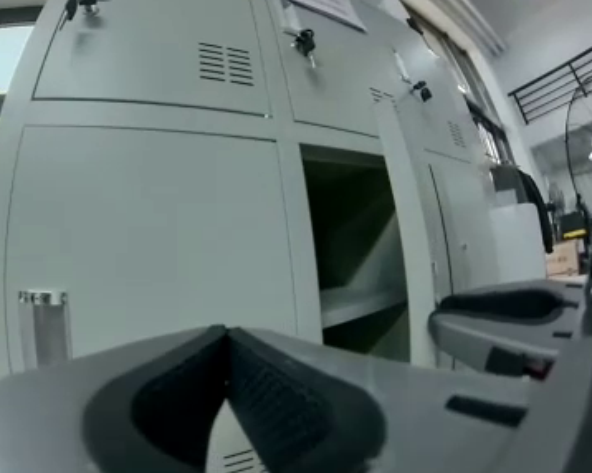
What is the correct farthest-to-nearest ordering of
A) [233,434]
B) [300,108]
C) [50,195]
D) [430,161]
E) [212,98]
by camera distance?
1. [430,161]
2. [300,108]
3. [212,98]
4. [233,434]
5. [50,195]

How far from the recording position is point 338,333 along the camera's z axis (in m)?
0.631

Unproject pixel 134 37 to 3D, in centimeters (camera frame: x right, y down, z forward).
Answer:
(-16.8, -22.3, 18.4)

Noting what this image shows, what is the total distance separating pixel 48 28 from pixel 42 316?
30.6 centimetres

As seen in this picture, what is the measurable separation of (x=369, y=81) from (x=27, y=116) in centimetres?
48.7

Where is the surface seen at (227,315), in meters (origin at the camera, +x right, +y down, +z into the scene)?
(-0.058, 0.071, 0.212)

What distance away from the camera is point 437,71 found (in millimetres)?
612

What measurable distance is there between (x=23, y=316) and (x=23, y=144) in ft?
0.487

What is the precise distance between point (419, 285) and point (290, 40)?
0.358 metres

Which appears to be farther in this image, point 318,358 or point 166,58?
point 166,58

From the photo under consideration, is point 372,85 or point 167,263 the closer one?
point 167,263

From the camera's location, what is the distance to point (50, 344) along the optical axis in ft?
0.417

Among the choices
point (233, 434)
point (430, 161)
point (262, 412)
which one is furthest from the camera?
point (430, 161)

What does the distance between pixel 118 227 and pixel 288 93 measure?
254 millimetres

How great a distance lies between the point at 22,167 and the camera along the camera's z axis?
0.121 m

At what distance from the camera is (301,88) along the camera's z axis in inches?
11.84

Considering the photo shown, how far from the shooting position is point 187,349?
0.271 feet

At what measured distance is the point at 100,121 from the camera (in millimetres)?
163

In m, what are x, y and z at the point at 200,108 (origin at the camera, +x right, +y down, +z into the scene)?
(-0.093, -0.132, 0.220)

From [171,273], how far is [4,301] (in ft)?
0.467

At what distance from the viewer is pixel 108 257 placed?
16.1 cm

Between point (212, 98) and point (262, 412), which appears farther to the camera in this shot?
point (212, 98)

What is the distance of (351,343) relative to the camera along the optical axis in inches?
23.26
